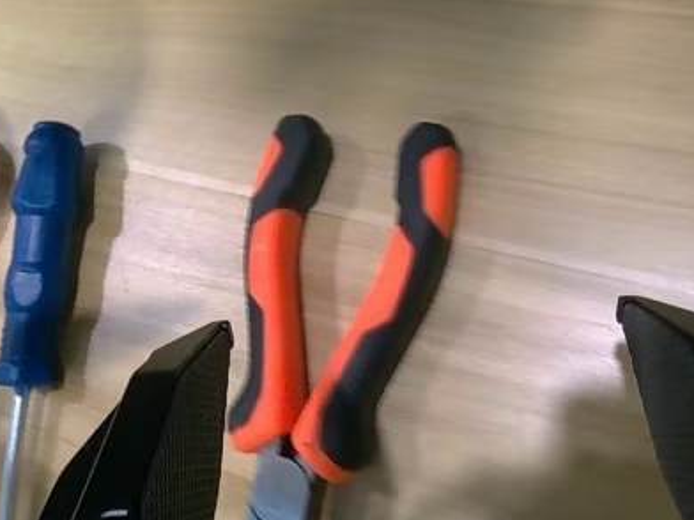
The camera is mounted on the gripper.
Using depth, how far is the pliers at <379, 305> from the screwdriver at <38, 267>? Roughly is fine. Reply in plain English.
I'd say 0.11 meters.
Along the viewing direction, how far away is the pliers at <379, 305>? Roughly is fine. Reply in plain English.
0.17 meters from the camera.
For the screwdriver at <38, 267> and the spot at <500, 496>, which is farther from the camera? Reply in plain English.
That would be the screwdriver at <38, 267>.
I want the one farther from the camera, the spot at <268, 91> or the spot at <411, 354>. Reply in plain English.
The spot at <268, 91> is deeper.
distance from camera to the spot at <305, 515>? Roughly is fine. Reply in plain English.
Roughly 0.17 meters from the viewpoint.
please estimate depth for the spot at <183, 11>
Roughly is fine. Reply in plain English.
Looks like 0.24 meters.
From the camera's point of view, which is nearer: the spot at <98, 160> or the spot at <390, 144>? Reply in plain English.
Closer: the spot at <390, 144>
